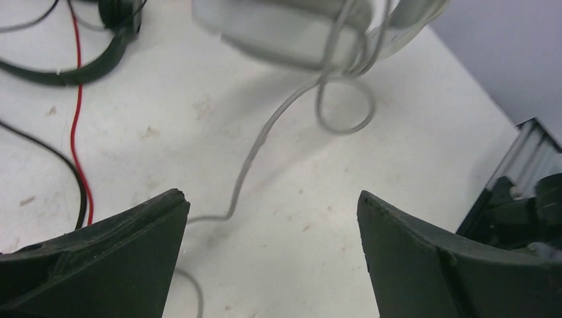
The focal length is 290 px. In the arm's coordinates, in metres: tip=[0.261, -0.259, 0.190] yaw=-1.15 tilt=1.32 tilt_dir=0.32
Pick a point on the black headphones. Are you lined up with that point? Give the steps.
Black headphones: pixel (120, 18)
Where the gripper would land if lowered straight down: (214, 241)
Offset right in the picture ≈ -0.132 m
Offset up in the picture ≈ 0.218 m
Picture right, in the arm's axes = (cos(yaw), sin(yaw)) = (cos(-1.15), sin(-1.15)) = (0.408, -0.913)
Picture up, in the arm's axes = (-sin(yaw), cos(yaw)) = (0.913, 0.408)
Move = offset right · picture right + offset up · picture up = -0.132 · (0.408, -0.913) + 0.218 · (0.913, 0.408) = (0.145, 0.209) m
Target = tip + move = (0.261, -0.259) + (0.145, 0.209) = (0.406, -0.050) m
Length of the move = √(0.145² + 0.209²) = 0.254 m
Lined up (within 0.02 m)? 0.254 ≥ 0.02, so no
